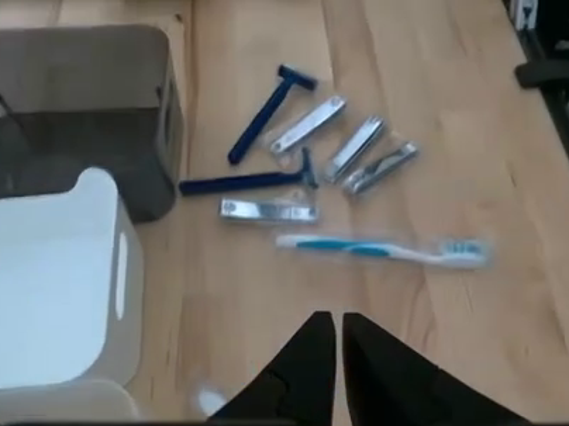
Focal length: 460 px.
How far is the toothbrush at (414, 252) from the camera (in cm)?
35.0
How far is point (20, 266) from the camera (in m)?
0.340
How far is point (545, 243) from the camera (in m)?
0.353
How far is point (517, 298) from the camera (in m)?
0.331
